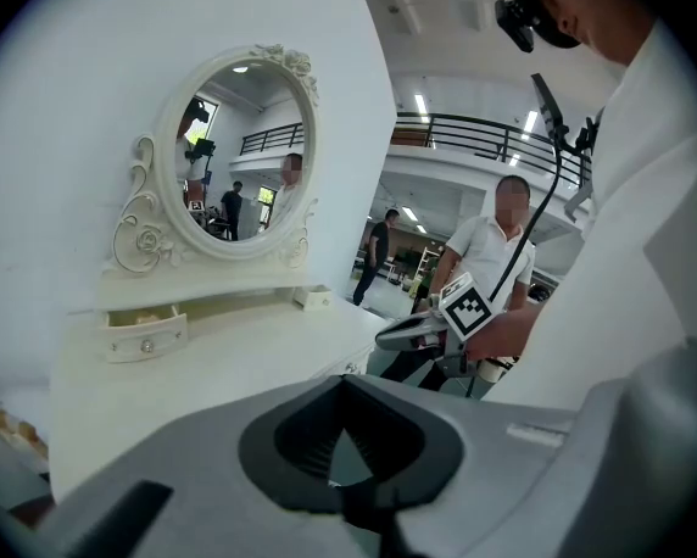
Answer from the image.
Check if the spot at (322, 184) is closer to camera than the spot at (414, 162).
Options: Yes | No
Yes
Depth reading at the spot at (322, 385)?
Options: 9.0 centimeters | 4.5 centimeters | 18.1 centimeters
9.0 centimeters
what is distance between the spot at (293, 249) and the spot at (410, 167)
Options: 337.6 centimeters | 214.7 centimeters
337.6 centimeters
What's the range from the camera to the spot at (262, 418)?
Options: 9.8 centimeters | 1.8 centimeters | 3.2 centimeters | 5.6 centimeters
5.6 centimeters
